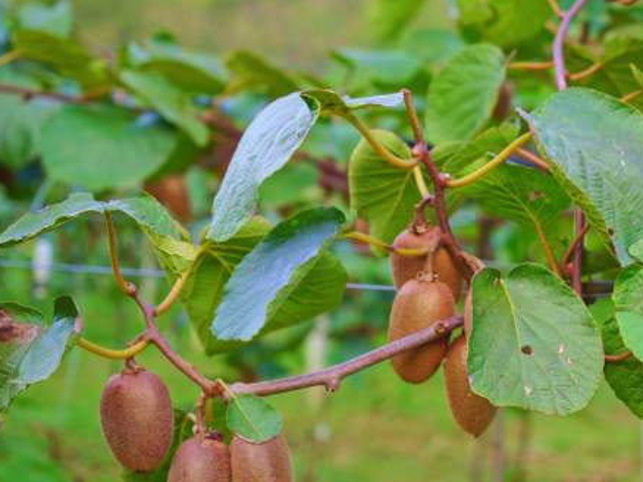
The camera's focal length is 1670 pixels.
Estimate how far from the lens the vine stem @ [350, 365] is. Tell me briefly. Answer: About 982 millimeters from the camera.
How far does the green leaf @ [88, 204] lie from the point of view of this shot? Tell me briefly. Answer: 967 millimeters or so.
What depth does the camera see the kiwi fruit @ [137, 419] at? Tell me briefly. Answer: 972 millimeters or so.
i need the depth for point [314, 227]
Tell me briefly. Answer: Around 1005 millimeters.
